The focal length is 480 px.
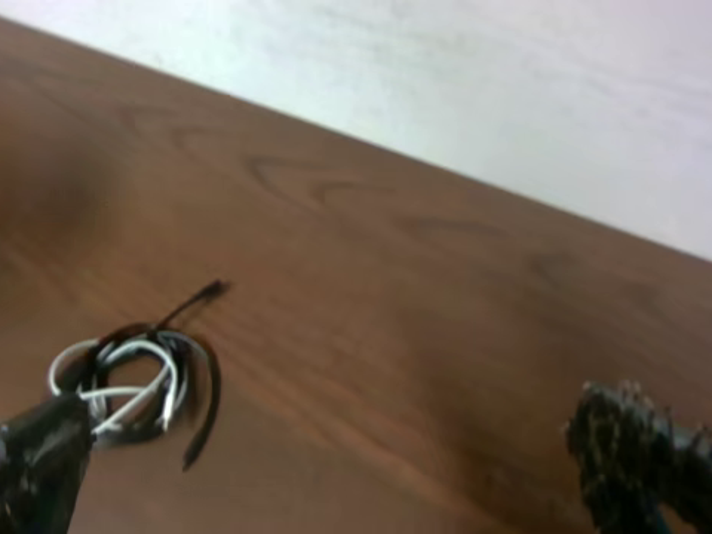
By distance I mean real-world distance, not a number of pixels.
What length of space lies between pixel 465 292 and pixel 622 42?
24.7 centimetres

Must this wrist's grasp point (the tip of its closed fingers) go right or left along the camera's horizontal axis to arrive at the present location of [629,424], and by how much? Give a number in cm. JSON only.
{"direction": "right", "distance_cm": 5.3}

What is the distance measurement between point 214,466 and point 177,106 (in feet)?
1.54

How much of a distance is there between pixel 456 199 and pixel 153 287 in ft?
1.08

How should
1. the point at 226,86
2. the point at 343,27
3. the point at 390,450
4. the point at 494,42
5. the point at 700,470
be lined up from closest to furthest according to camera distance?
1. the point at 700,470
2. the point at 390,450
3. the point at 494,42
4. the point at 343,27
5. the point at 226,86

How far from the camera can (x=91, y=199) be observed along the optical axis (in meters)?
0.50

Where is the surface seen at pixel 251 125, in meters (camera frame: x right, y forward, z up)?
(-0.133, 0.600, 0.179)

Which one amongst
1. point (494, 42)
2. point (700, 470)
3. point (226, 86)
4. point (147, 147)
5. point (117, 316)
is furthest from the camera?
point (226, 86)

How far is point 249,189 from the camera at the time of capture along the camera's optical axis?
529mm

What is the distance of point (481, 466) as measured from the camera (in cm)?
36.5

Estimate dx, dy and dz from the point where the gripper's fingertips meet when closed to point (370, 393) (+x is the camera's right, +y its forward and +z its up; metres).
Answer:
(0.018, 0.299, -0.068)

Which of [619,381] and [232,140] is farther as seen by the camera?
[232,140]

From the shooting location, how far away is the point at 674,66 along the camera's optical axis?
1.340ft

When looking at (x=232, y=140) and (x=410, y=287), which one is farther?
(x=232, y=140)

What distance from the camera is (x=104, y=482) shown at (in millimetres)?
333

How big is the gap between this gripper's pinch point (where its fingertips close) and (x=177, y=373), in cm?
29.8

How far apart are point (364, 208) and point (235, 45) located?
0.27 m

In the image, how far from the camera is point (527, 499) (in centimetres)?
35.3

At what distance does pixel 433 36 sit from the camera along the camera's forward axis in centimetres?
47.2

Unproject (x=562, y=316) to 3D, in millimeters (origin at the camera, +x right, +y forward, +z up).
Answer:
(189, 456, -45)

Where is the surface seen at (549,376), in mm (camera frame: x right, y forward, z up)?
(162, 417, -92)

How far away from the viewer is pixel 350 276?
46.6 centimetres

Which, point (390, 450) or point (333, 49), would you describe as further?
point (333, 49)

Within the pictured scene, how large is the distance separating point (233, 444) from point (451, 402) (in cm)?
17.5

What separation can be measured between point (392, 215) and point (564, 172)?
0.18 metres

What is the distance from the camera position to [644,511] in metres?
0.08

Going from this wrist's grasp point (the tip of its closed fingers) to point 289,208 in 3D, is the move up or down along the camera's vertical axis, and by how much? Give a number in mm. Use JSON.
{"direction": "up", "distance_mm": 98}
